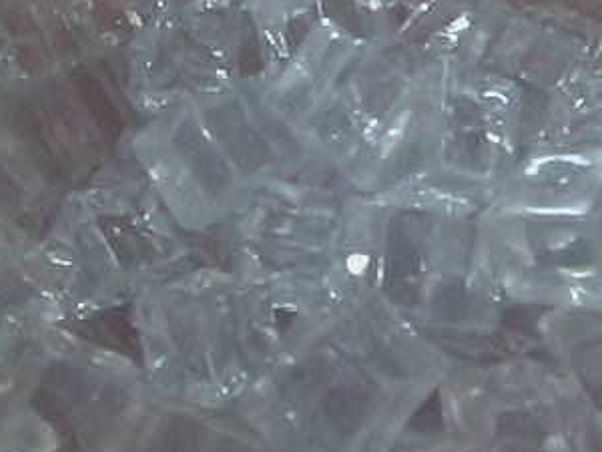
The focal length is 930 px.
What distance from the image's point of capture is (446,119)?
0.17 m

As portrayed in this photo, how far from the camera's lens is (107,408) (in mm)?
145

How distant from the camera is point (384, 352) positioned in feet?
0.51

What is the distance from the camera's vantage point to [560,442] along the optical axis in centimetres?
14.9

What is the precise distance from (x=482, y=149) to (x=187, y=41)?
71mm

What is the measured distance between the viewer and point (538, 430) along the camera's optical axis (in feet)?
0.49

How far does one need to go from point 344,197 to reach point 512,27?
0.06 meters

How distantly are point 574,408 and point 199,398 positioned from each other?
6.1cm

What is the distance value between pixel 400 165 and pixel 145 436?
6.7cm

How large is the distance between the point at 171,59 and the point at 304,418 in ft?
0.29

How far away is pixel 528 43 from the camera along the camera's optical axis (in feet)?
0.65

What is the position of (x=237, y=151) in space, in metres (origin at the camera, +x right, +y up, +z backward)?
(-0.012, 0.014, -0.181)

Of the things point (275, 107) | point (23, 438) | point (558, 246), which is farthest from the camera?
point (275, 107)

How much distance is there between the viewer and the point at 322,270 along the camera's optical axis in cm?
16.7

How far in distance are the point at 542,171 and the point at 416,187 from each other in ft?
0.08

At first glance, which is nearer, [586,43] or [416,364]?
[416,364]

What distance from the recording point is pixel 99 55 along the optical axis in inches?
7.86

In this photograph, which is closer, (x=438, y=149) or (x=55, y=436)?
(x=55, y=436)

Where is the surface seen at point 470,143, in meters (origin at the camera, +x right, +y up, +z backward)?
(0.032, 0.016, -0.175)

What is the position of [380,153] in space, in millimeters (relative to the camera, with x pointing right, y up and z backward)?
(15, 14, -176)

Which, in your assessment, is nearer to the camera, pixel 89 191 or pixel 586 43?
pixel 89 191

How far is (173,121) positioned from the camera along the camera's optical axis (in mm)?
183

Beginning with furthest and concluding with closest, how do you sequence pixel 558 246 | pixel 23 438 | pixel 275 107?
1. pixel 275 107
2. pixel 558 246
3. pixel 23 438
